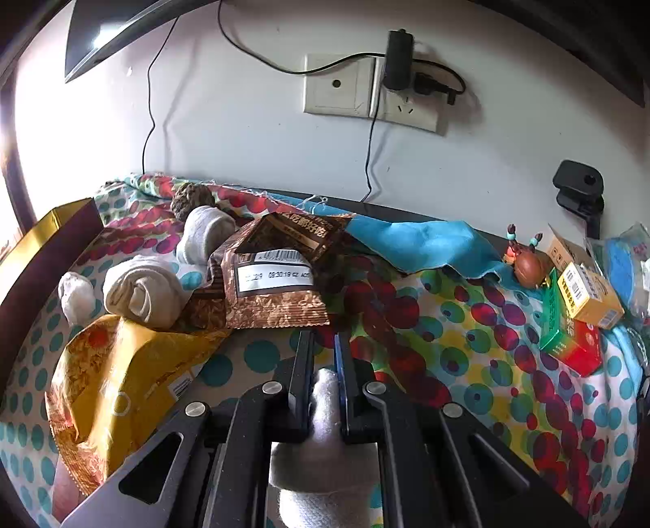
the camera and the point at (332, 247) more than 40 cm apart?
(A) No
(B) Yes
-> A
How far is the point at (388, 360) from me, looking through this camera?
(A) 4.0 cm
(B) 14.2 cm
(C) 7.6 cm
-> B
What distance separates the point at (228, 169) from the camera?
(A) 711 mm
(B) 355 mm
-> B
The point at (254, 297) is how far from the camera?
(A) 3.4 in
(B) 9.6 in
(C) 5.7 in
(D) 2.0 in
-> C
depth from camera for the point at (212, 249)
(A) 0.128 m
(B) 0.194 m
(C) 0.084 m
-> B
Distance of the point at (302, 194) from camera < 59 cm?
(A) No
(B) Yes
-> B
